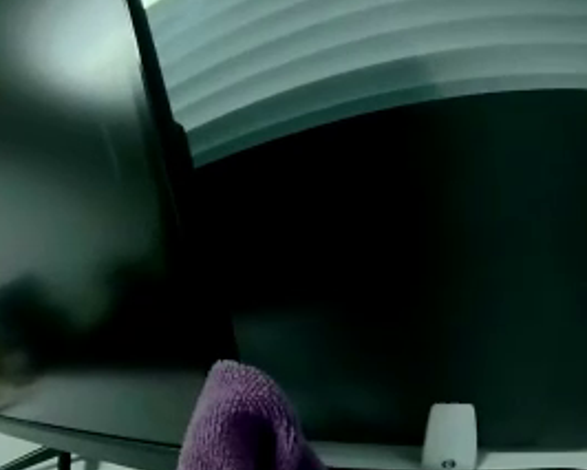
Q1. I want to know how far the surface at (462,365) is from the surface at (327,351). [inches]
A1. 3.8 inches

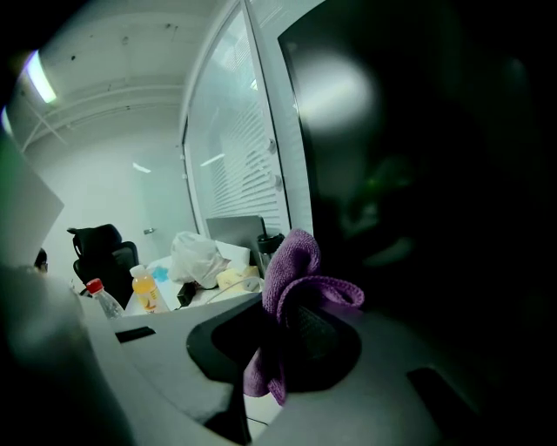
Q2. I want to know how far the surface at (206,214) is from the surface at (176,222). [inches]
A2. 53.6 inches

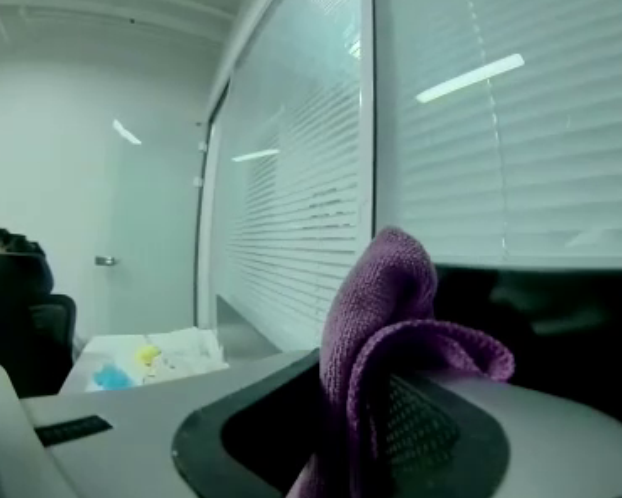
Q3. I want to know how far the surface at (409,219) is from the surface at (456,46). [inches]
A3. 9.1 inches

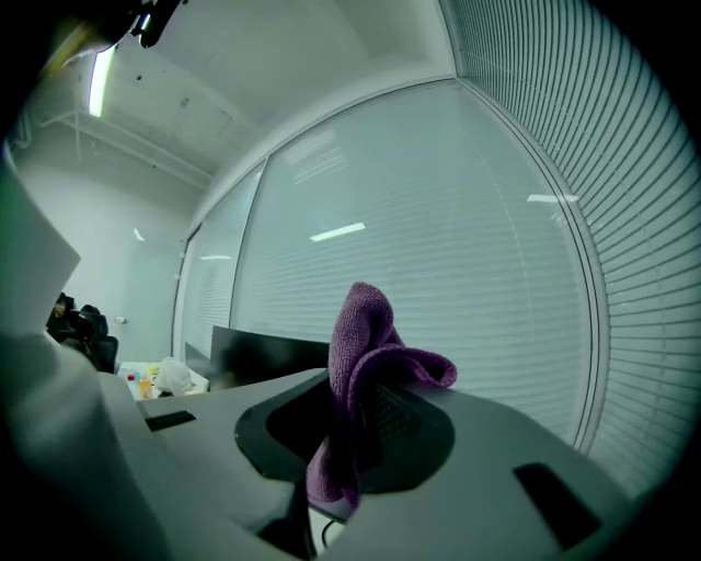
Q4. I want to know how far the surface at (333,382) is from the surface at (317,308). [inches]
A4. 15.5 inches

